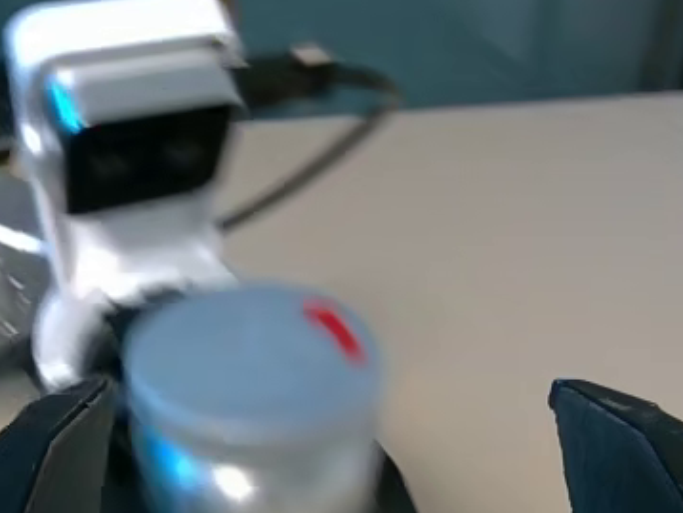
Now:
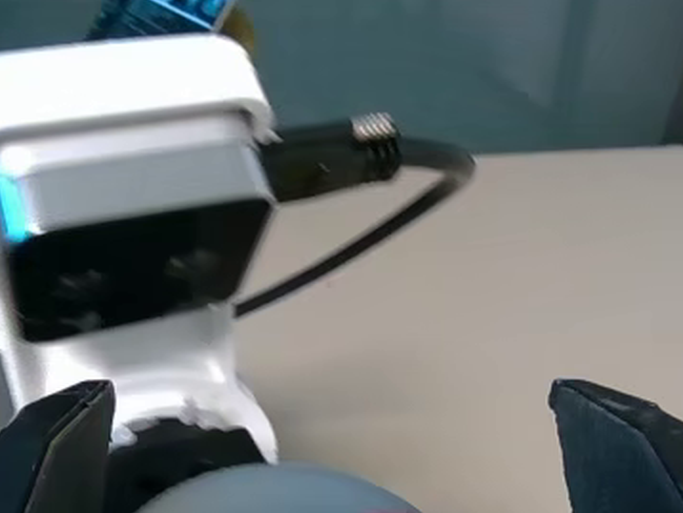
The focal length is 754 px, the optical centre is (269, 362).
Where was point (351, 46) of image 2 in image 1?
[327, 7]
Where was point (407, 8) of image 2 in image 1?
out of view
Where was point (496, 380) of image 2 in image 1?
[451, 300]
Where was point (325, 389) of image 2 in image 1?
hidden
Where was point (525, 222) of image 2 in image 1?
[484, 165]
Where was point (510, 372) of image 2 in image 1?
[463, 293]
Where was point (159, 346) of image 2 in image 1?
[155, 236]
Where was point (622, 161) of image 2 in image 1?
[577, 108]
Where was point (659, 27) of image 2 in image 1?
out of view
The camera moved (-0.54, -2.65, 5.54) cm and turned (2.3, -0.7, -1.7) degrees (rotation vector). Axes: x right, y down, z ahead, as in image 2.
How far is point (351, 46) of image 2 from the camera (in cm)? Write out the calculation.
In image 1: (327, 7)
Lens distortion: small
With the camera's turn undone = (327, 7) rotated by (-2.3, 0.7, 1.7) degrees = (345, 45)
Disparity in x = 345 - 351 = -6 px, too small to triangulate
Depth by eye ≈ 123.6 cm
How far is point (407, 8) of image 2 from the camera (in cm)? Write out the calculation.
In image 1: out of view, so can't triangulate
Depth by eye ≈ 120.4 cm
